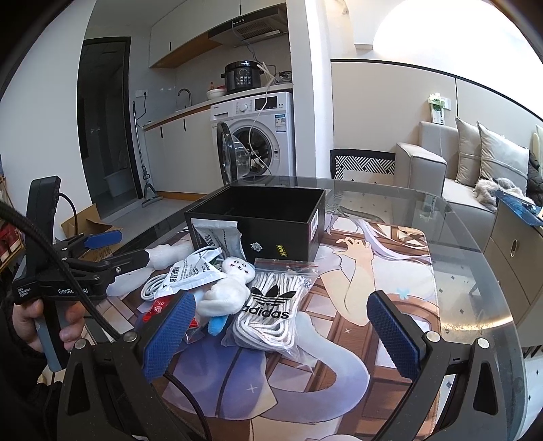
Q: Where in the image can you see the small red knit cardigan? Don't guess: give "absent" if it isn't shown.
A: absent
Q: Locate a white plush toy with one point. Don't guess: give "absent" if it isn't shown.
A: (230, 285)
